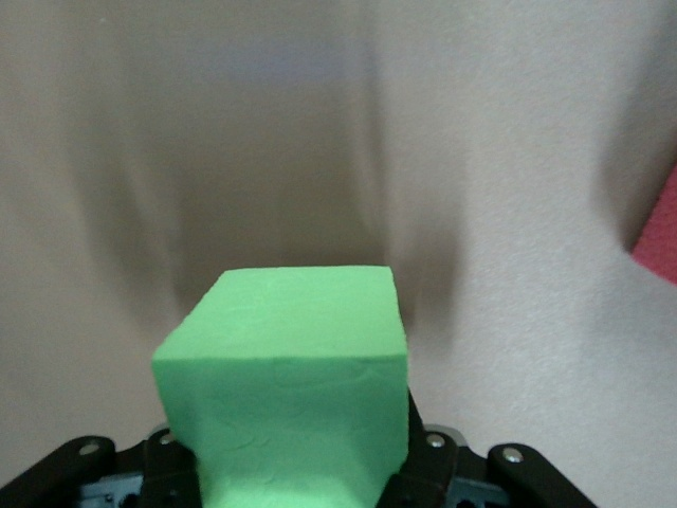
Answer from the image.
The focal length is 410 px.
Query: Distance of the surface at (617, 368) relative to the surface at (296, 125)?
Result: roughly 14.6 centimeters
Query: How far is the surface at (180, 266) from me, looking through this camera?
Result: roughly 16.9 centimeters
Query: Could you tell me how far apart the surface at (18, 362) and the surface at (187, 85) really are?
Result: roughly 16.1 centimeters
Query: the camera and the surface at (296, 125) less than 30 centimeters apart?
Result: yes
